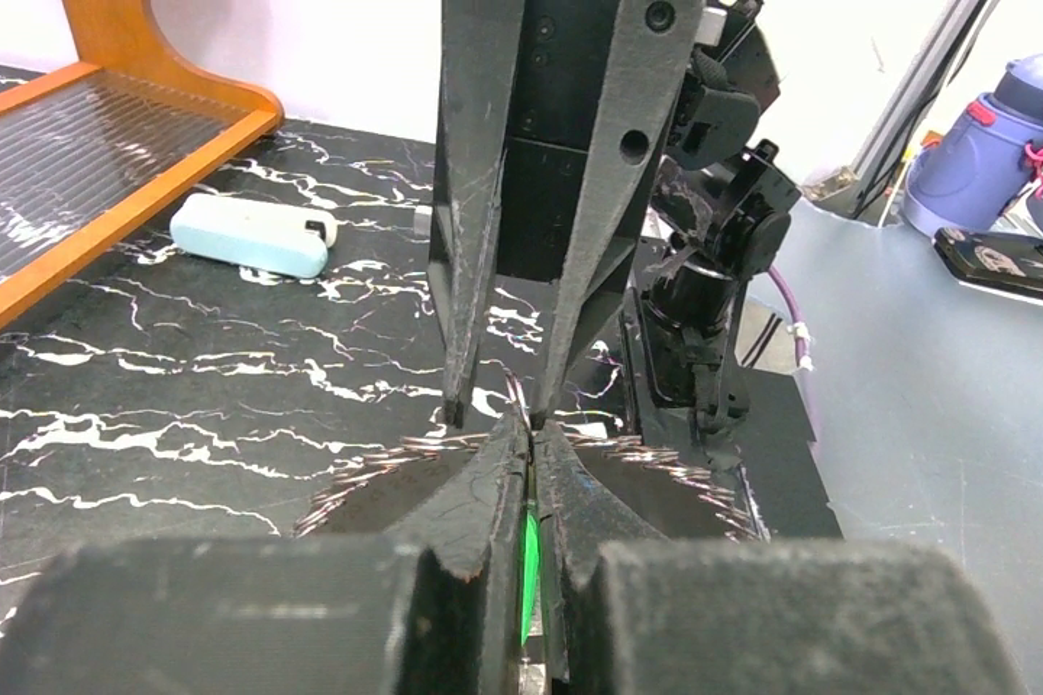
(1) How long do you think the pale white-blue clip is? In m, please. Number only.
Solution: 0.108
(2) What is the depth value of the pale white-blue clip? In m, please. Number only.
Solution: 0.430
